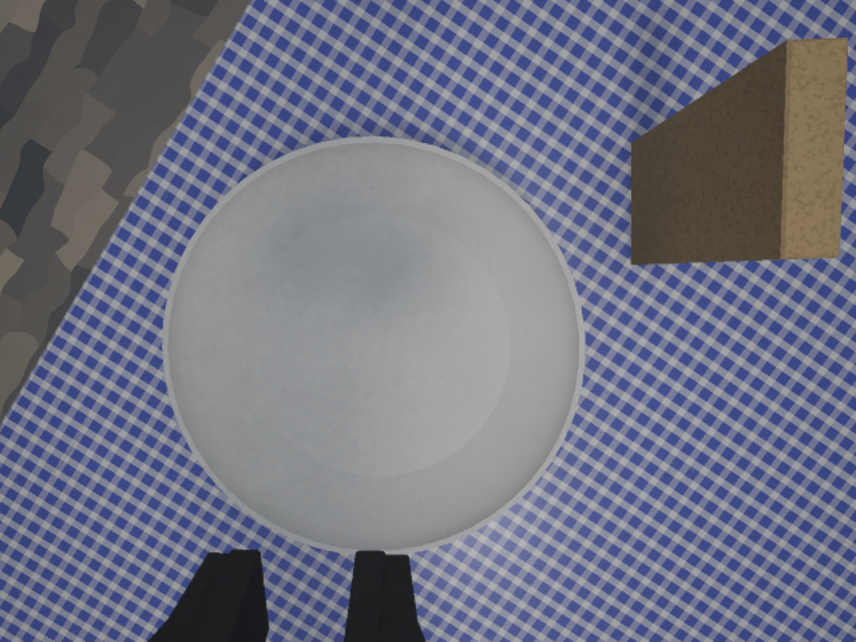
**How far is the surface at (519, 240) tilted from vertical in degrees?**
54

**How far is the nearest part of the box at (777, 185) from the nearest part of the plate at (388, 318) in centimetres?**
3.5

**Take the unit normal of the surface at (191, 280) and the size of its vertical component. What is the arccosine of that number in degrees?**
46

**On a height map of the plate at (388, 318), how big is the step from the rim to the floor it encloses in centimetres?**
2.0

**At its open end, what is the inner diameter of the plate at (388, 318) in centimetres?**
18.7

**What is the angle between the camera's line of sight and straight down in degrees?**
5

